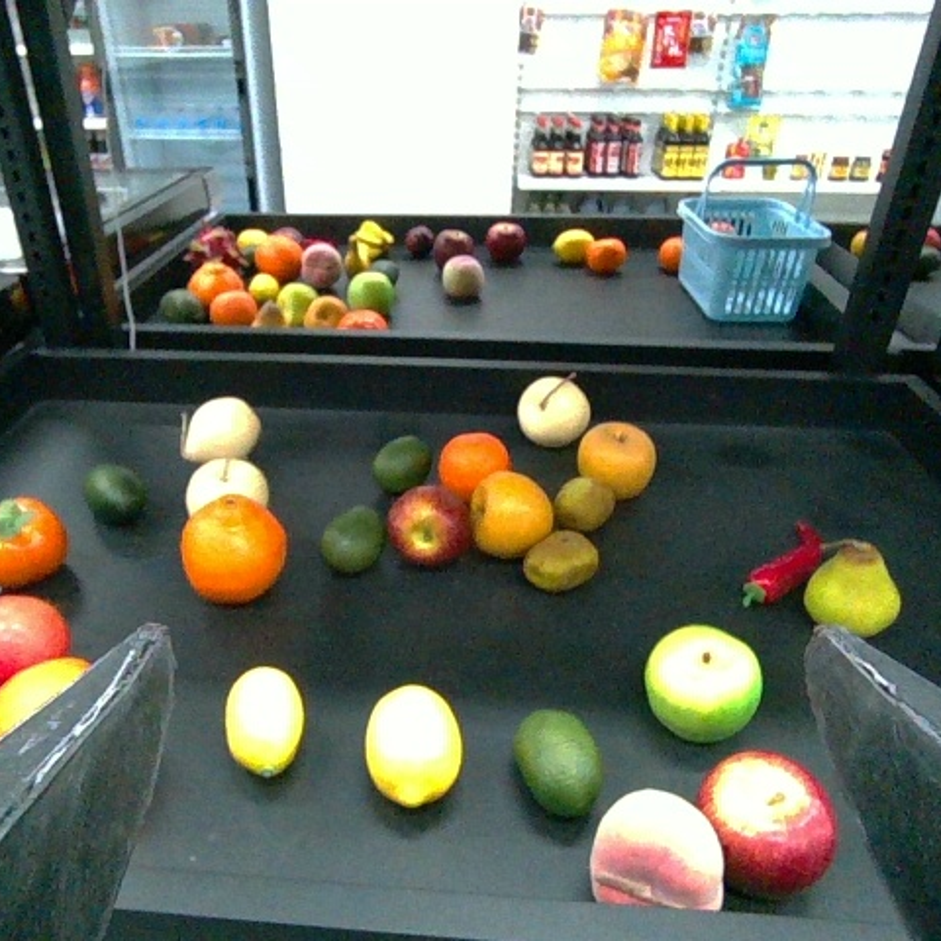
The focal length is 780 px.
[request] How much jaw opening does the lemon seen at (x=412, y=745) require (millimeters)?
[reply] 68 millimeters
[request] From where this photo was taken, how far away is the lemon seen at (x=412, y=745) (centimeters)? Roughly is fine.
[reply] 53 centimeters
